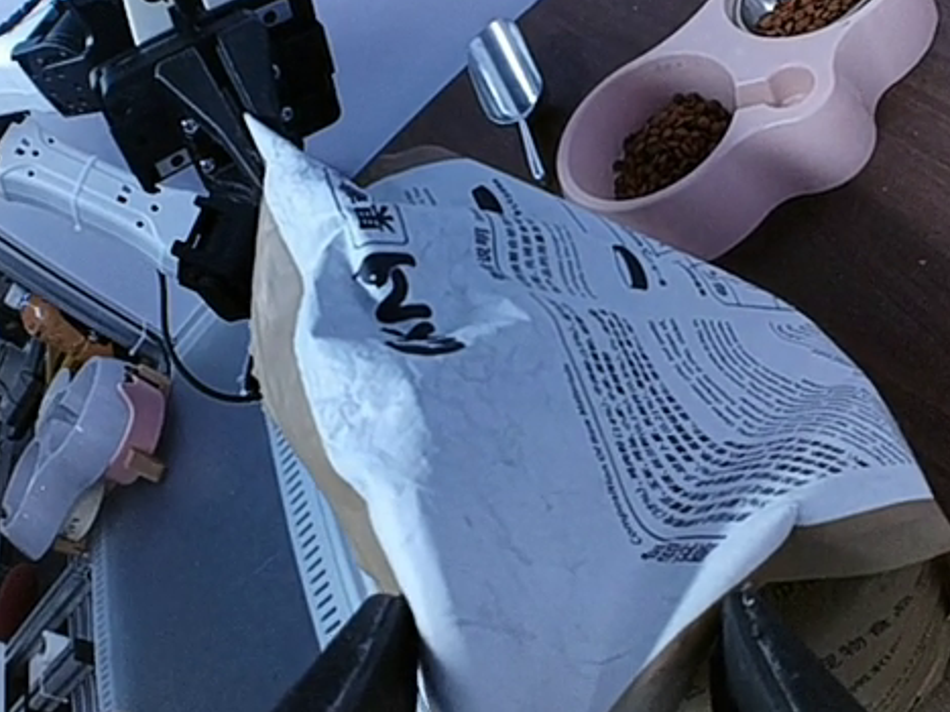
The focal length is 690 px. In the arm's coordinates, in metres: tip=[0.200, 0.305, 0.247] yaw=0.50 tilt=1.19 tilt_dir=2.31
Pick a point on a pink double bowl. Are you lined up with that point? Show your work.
Pink double bowl: pixel (802, 94)
Where the gripper would land if it went straight down: (564, 626)
Gap right in the picture ~ 0.060 m
Gap up in the picture ~ 0.310 m
Picture right, in the arm's axes = (cos(yaw), sin(yaw)) = (cos(0.50), sin(0.50)) = (0.878, 0.479)
Picture up, in the arm's axes = (-sin(yaw), cos(yaw)) = (-0.479, 0.878)
Move = gap right * picture right + gap up * picture up = 0.060 * (0.878, 0.479) + 0.310 * (-0.479, 0.878) = (-0.096, 0.301) m
Goal = tip + move = (0.200, 0.305) + (-0.096, 0.301) = (0.104, 0.606) m
Distance to move = sqrt((-0.096)**2 + 0.301**2) = 0.316 m
Lined up (within 0.02 m)? 0.316 >= 0.02, so no
